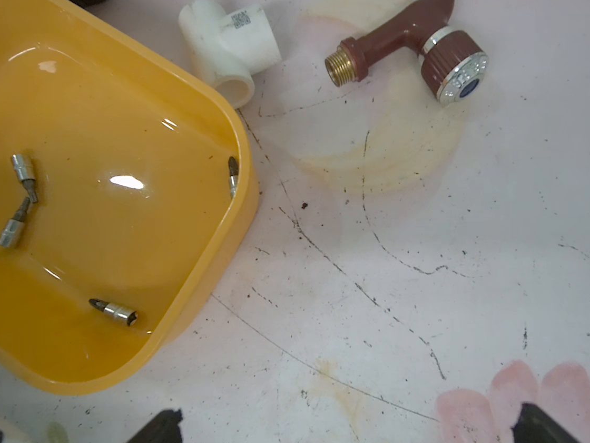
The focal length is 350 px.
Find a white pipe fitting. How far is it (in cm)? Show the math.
Location: (230, 40)
Opposite edges: (192, 63), (272, 33)
Span in pixels = √((272 − 192)² + (63 − 33)²) = 85 px
Actual span ≈ 5.6 cm
Distance = focal length × actual span ÷ span in pixels = 350 × 5.6 ÷ 85 = 23.1 cm
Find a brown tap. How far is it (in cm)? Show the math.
Location: (452, 56)
Opposite edges: (388, 21), (470, 92)
Span in pixels = √((470 − 388)² + (92 − 21)²) = 108 px
Actual span ≈ 7.3 cm
Distance = focal length × actual span ÷ span in pixels = 350 × 7.3 ÷ 108 = 23.7 cm
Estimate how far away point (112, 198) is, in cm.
24.9
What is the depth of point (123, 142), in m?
0.255
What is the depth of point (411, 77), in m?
0.260
